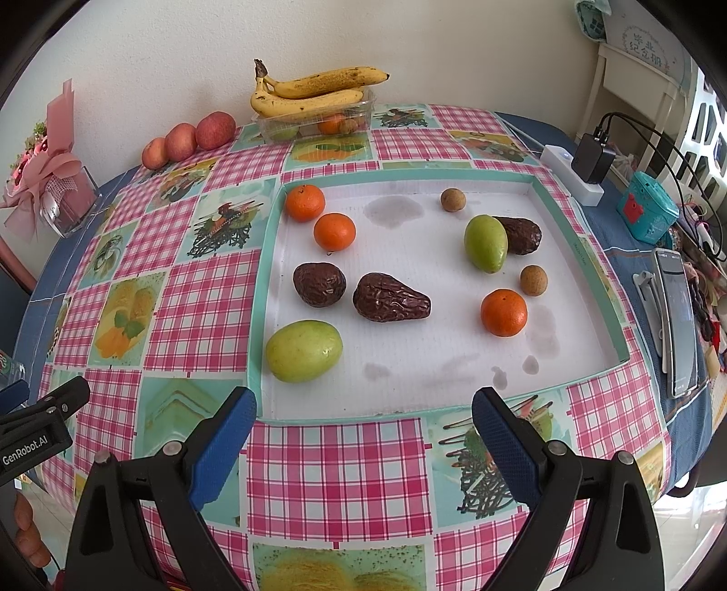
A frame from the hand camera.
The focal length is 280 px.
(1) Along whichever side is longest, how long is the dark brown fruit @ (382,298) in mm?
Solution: Approximately 48 mm.
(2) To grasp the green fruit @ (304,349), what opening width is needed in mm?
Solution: Approximately 49 mm.
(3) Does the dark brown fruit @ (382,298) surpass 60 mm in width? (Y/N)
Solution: N.
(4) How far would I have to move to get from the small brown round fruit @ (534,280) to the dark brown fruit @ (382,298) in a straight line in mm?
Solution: Approximately 129 mm.
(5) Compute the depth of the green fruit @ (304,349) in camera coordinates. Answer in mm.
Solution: Approximately 165 mm.
